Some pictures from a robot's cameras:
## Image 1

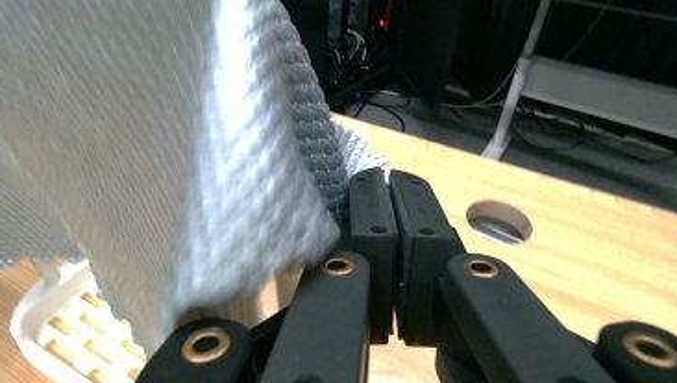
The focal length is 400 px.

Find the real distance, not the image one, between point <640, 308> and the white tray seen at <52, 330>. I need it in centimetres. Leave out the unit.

33.9

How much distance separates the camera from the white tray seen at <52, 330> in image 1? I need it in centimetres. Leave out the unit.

20.9

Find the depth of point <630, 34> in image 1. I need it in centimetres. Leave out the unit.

143.3

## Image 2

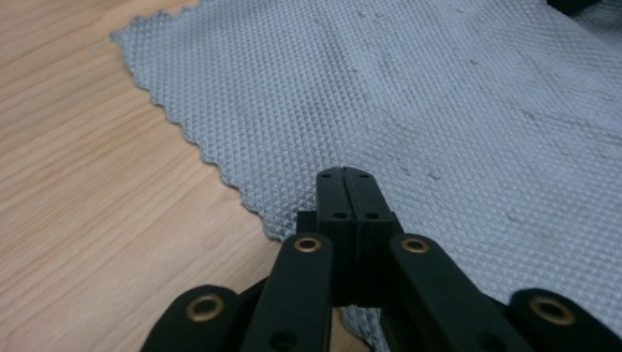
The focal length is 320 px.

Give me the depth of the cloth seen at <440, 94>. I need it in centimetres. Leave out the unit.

13.6

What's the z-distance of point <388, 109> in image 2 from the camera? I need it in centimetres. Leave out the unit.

12.8

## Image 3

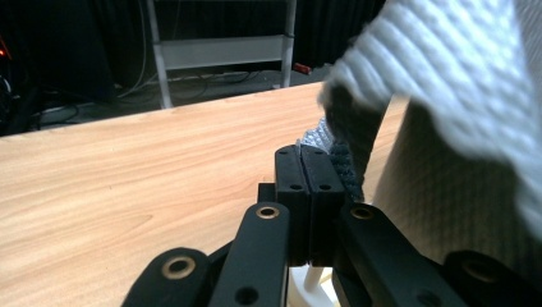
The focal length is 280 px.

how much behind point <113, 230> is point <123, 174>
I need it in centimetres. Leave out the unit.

4.9

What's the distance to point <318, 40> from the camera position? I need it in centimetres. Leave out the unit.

217.7

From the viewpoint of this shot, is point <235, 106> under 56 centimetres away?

Yes

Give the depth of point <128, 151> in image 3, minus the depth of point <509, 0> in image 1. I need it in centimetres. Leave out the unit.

-131.7

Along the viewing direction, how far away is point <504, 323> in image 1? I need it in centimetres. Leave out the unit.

5.7

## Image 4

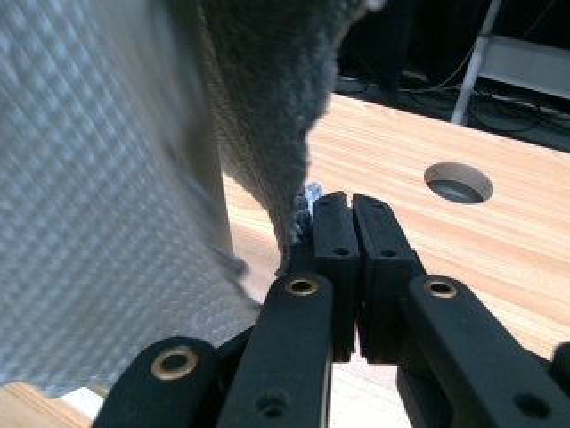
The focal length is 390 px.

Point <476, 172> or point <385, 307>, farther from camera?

point <476, 172>

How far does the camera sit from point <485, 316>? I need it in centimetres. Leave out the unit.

6.0

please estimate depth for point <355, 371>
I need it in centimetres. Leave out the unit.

17.6

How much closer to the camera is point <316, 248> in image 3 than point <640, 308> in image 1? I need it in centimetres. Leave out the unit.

16.2

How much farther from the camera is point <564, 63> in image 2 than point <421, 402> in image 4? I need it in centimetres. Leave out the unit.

9.4

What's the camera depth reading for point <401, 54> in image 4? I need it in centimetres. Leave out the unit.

134.0

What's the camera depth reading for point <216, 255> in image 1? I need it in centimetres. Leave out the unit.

6.6

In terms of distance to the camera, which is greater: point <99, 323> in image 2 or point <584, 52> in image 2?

point <584, 52> in image 2

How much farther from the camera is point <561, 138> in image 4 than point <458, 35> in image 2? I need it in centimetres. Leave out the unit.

132.5

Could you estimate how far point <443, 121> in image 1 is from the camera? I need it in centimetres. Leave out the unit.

175.4

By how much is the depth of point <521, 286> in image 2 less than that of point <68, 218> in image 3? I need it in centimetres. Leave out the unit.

13.1

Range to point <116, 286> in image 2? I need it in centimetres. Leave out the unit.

10.1

